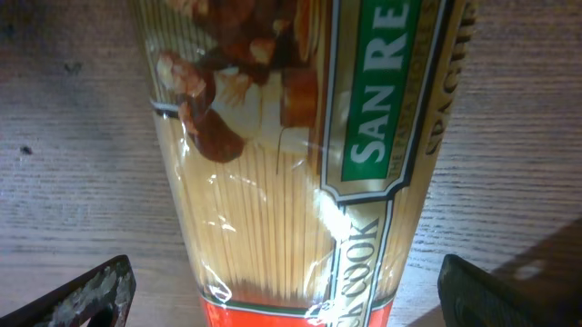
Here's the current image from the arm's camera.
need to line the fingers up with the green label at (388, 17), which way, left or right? Right, that's it.
